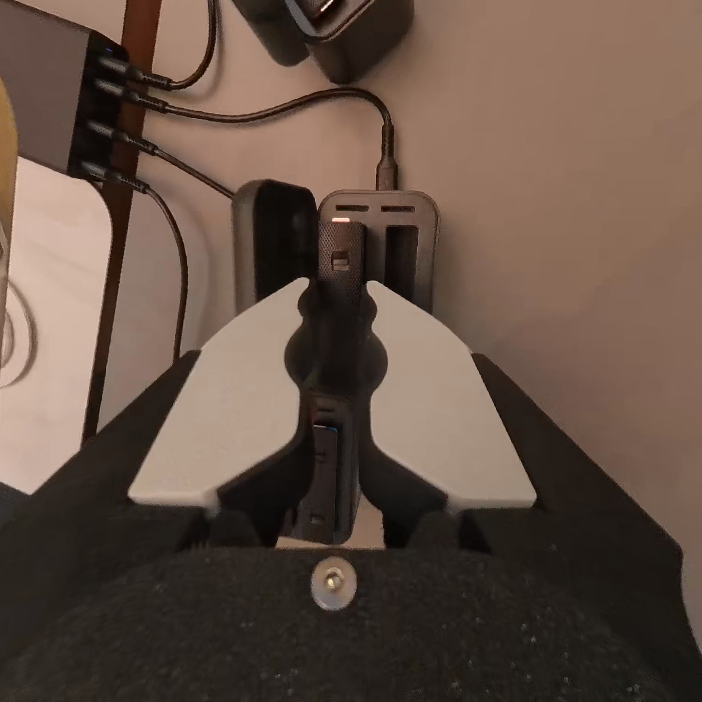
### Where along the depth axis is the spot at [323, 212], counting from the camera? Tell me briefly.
That's 14.8 centimetres.

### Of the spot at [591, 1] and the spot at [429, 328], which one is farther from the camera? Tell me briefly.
My answer is the spot at [591, 1].

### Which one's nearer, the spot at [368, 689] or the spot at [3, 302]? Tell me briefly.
The spot at [368, 689] sits closer.

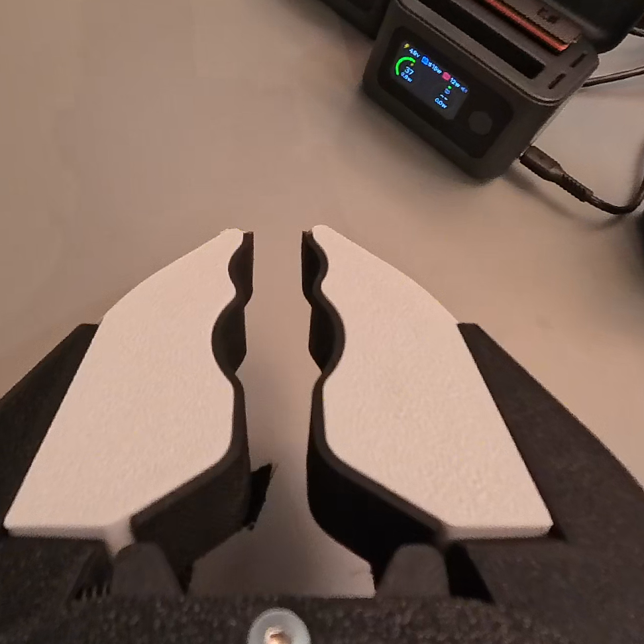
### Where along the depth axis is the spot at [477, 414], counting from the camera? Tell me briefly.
That's 8.2 centimetres.

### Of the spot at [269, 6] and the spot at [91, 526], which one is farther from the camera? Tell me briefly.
My answer is the spot at [269, 6].

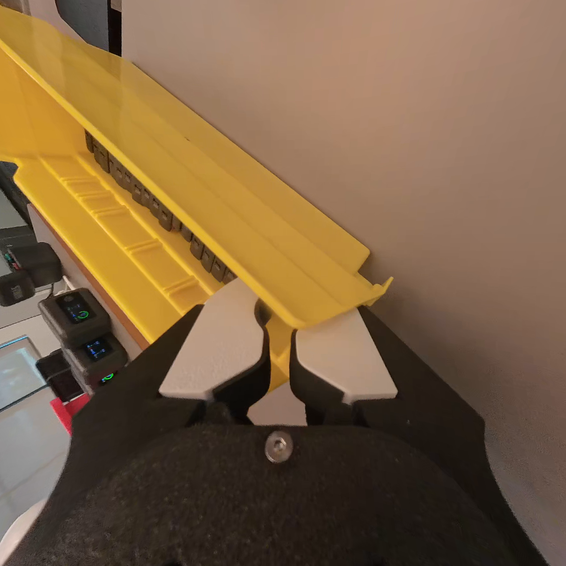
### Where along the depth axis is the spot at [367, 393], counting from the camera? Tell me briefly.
That's 6.4 centimetres.

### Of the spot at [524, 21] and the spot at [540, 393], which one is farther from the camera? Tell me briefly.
My answer is the spot at [540, 393].

